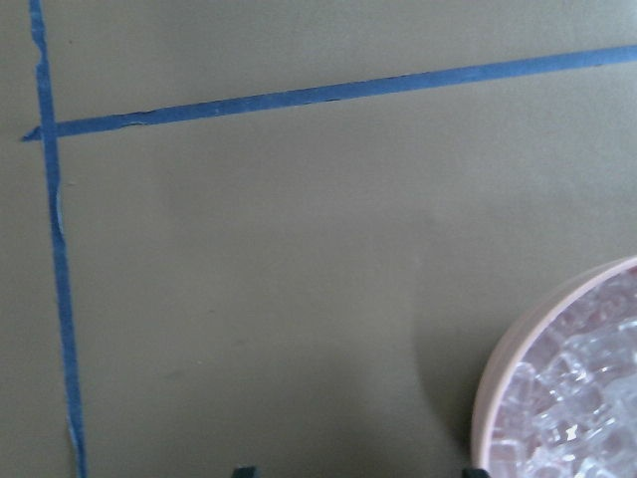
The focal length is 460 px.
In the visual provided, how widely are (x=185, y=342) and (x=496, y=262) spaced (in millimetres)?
211

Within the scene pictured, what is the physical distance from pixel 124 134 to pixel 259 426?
0.702ft

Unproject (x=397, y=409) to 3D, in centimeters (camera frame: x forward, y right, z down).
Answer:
(30.2, 5.1, 11.3)

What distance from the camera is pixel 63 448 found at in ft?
1.017

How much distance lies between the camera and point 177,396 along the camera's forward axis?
0.308 meters

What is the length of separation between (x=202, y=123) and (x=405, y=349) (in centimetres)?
20.0

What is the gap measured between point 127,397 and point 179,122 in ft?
0.614

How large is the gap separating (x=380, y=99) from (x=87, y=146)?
19.8cm

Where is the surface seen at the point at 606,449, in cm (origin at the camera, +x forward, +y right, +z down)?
(24.1, 15.1, 11.2)

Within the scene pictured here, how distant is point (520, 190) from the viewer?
0.298m

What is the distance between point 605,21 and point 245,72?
0.235 metres

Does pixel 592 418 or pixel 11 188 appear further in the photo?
pixel 11 188

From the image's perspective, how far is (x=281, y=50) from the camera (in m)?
0.303

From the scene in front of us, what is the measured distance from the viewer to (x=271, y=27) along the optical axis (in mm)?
303

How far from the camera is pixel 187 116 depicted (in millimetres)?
305

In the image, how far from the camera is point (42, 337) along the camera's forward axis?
31.0 centimetres

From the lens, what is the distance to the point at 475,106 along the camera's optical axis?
29.9 cm

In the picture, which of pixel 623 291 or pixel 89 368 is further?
pixel 89 368

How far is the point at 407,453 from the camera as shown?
0.301 metres

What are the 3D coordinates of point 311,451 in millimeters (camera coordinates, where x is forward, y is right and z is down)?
(305, -6, 142)
